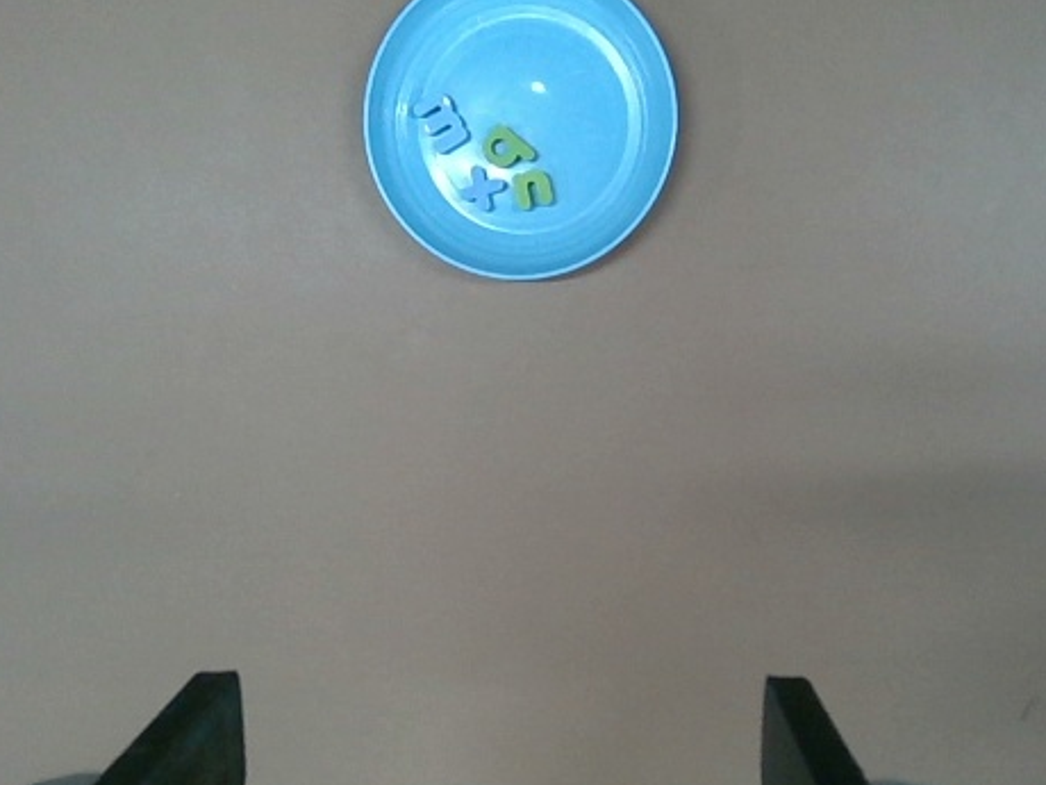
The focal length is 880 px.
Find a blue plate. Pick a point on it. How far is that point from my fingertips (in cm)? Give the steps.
Where the fingertips would meet: at (502, 725), depth ~ 16.4 cm
Blue plate: at (521, 92), depth ~ 57.3 cm
Ahead = object depth - fingertip depth = 57.3 - 16.4 = 40.9 cm
Right of the fingertips ~ -1.3 cm
Down from the fingertips ~ -25.7 cm
Total distance = sqrt(ahead**2 + right**2 + down**2) = sqrt(40.9**2 + (-1.3)**2 + (-25.7)**2) = 48.3 cm
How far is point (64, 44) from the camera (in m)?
0.591
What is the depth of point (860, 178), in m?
0.572
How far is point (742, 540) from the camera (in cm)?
60.7
